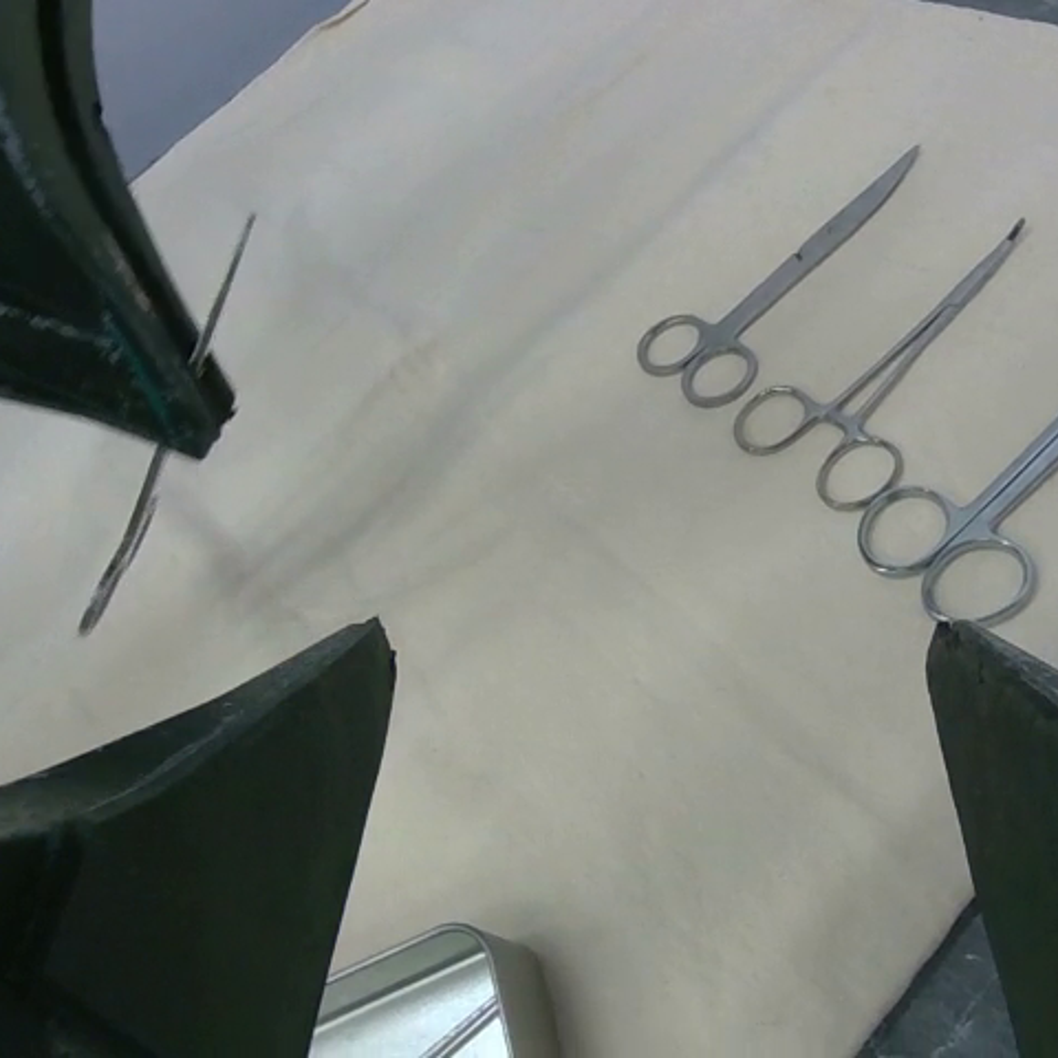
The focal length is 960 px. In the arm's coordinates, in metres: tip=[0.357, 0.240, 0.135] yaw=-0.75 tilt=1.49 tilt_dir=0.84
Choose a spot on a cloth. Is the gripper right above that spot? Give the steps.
Cloth: pixel (532, 175)
Going straight down, the gripper lands at: (797, 853)
Gap right in the image: about -0.098 m
Gap up in the image: about 0.321 m
Image right, in the arm's axes = (cos(yaw), sin(yaw)) = (cos(-0.75), sin(-0.75)) = (0.732, -0.682)
Image up, in the arm's axes = (-sin(yaw), cos(yaw)) = (0.682, 0.732)
Move = gap right * image right + gap up * image up = -0.098 * (0.732, -0.682) + 0.321 * (0.682, 0.732) = (0.147, 0.302) m
Target = tip + move = (0.357, 0.240) + (0.147, 0.302) = (0.504, 0.542) m
Length of the move = sqrt(0.147^2 + 0.302^2) = 0.336 m
Lined up (within 0.02 m)? 0.336 >= 0.02, so no
